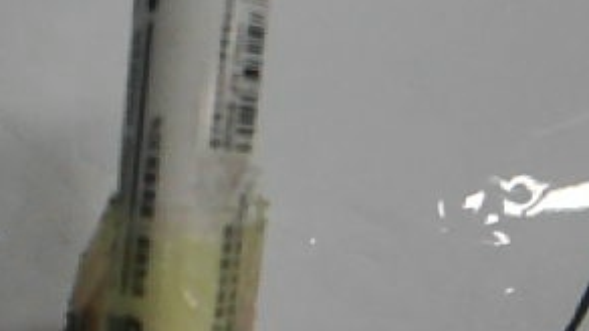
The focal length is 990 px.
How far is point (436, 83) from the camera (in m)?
0.183
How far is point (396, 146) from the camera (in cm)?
18.2
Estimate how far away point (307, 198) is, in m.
0.178
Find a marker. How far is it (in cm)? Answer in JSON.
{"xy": [198, 114], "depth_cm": 9.9}
